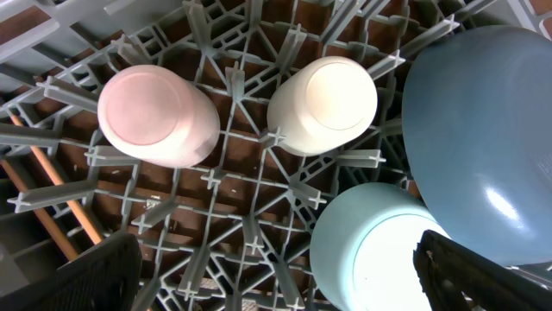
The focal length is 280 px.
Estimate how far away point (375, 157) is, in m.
0.199
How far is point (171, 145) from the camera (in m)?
0.170
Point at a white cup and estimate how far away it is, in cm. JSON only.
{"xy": [323, 106], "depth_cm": 17.7}
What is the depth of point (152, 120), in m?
0.166
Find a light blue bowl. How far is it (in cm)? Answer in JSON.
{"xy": [478, 95], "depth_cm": 18.6}
